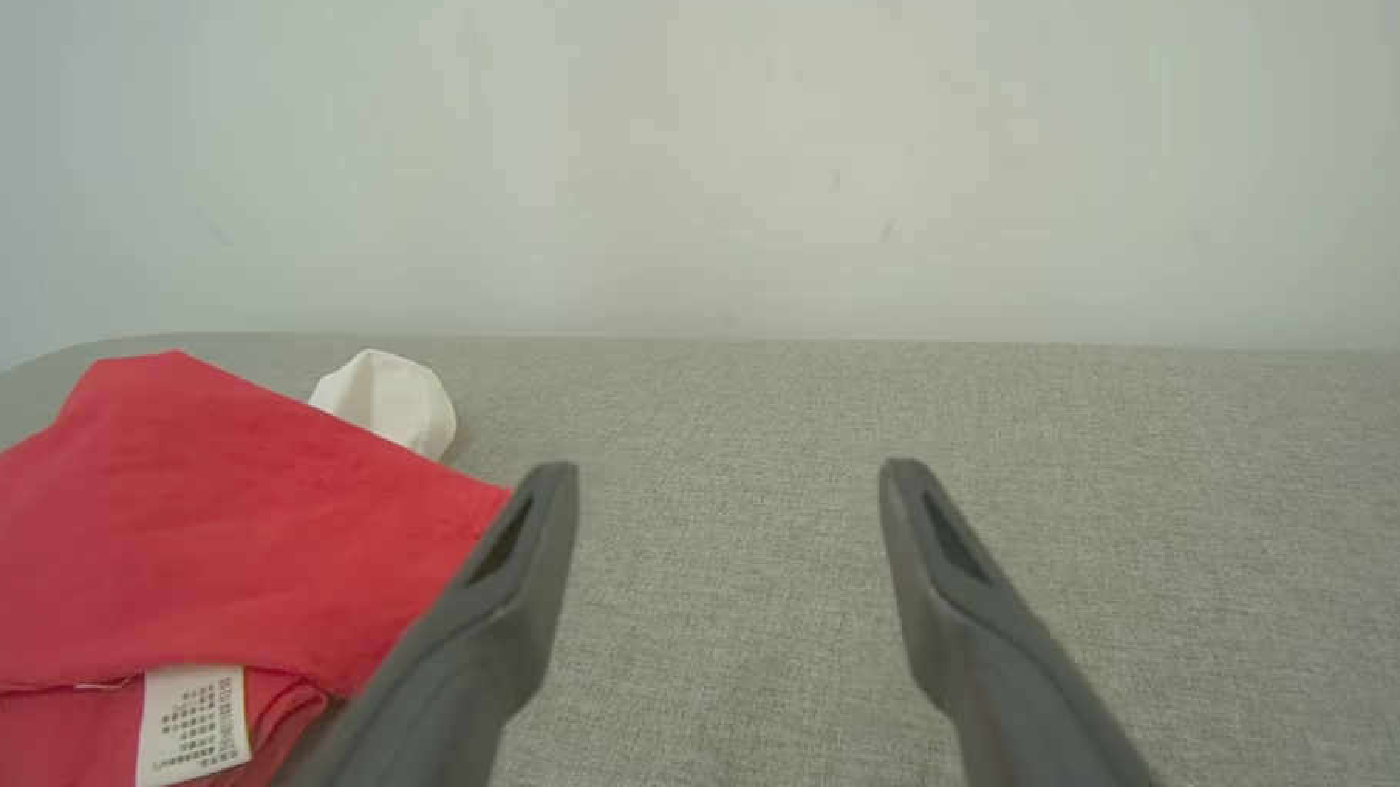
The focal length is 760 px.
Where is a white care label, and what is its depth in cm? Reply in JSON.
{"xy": [192, 746], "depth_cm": 17.4}
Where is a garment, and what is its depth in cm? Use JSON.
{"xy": [200, 529], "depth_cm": 21.4}
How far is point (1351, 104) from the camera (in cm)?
37.0
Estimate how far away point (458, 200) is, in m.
0.540
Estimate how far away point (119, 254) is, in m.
0.665
